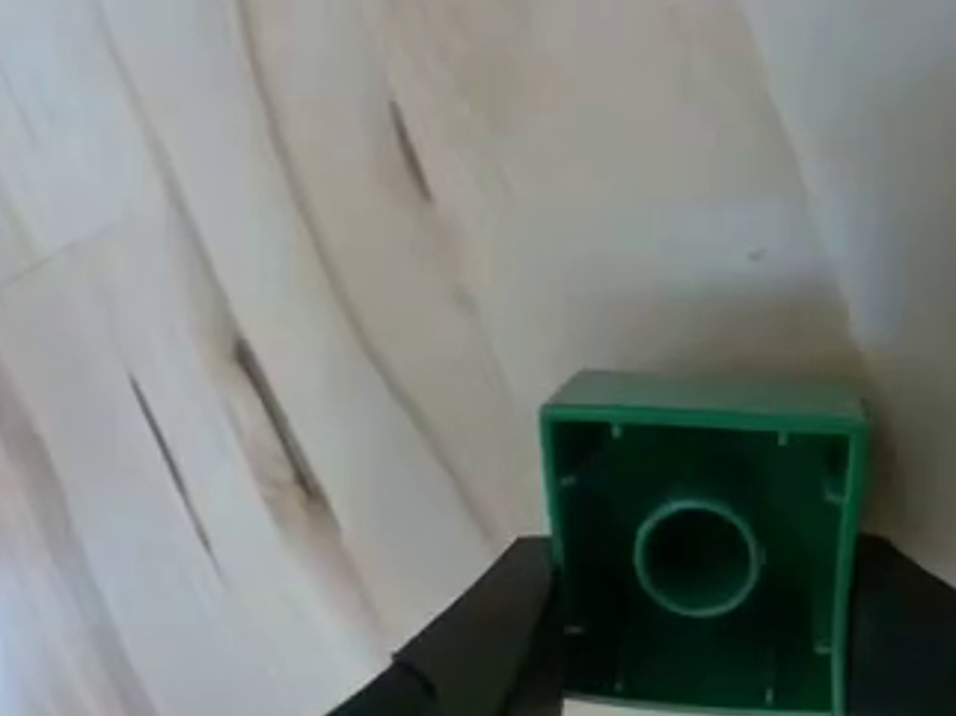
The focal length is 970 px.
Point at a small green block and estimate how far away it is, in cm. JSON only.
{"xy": [708, 470], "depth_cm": 9.6}
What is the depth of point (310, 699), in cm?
14.3
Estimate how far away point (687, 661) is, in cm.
9.9
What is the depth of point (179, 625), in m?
0.147
